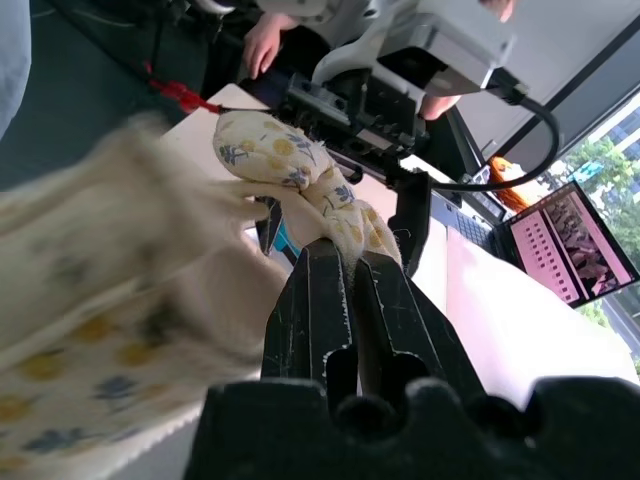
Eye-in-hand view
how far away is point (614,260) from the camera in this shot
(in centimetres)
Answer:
70.7
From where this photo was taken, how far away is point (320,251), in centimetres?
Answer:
9.1
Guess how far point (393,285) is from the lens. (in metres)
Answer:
0.076
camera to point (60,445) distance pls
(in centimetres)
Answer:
15.8
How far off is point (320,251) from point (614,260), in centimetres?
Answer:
81.8
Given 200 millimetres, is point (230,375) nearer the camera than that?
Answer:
yes
